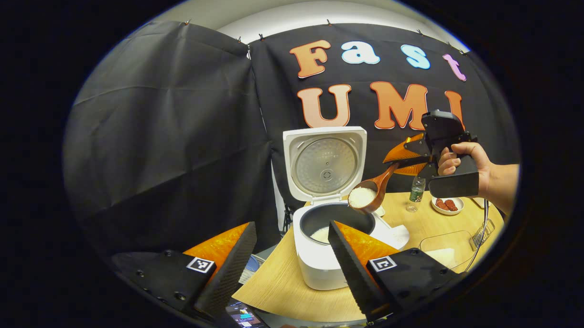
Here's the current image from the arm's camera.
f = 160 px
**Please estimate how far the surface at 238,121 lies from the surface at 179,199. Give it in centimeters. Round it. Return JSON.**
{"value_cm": 55}

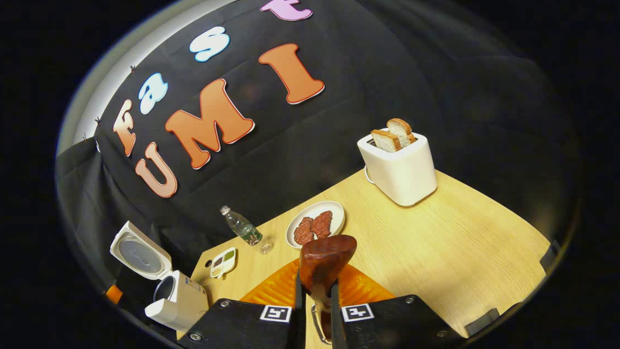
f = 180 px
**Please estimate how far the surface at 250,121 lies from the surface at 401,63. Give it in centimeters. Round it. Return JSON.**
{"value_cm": 74}

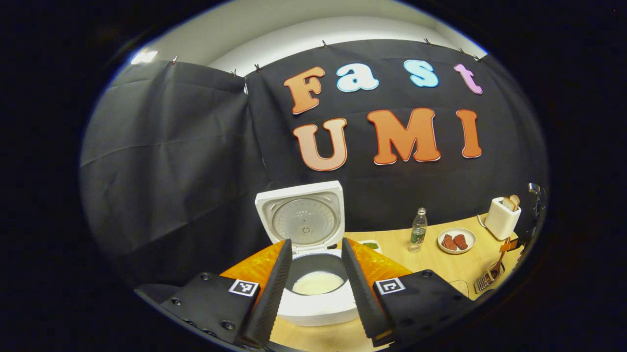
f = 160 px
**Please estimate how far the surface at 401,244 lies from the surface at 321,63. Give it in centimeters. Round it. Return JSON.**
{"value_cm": 120}

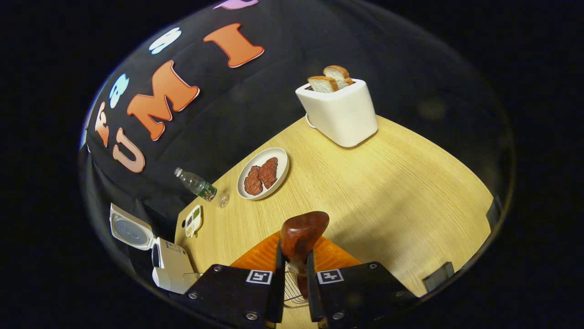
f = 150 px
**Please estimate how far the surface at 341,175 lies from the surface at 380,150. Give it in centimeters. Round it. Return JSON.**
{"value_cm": 11}

